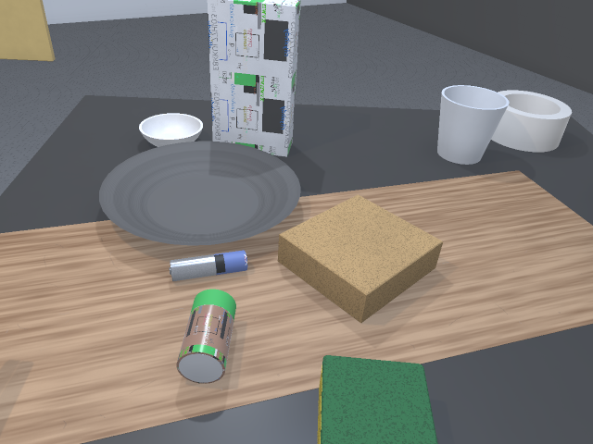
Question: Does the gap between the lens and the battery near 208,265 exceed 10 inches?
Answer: Yes

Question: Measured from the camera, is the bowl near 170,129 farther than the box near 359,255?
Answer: Yes

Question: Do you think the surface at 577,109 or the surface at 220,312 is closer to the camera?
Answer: Weighing the surface at 577,109 against the surface at 220,312 for camera distance, the nearer is the surface at 220,312.

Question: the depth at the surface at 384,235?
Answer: The surface at 384,235 lies at roughly 17.5 inches from the camera.

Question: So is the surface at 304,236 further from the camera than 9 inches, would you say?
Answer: Yes

